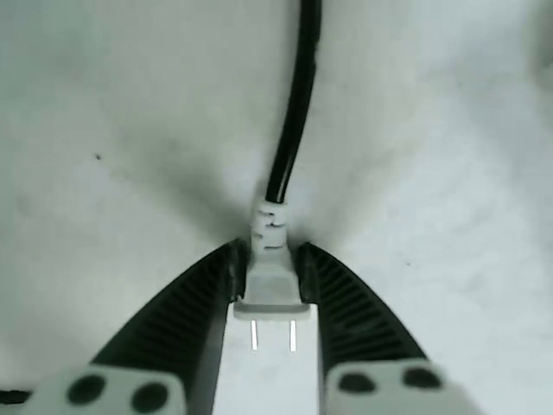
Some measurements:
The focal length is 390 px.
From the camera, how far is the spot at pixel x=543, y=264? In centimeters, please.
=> About 10.8 centimeters.
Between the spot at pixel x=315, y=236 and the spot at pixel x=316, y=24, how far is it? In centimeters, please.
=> About 5.7 centimeters.
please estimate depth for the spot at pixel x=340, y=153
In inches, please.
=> About 3.8 inches.
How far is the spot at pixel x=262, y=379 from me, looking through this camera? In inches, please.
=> About 6.2 inches.
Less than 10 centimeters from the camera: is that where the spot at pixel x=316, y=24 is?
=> Yes.
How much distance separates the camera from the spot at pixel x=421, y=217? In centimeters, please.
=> About 10.5 centimeters.
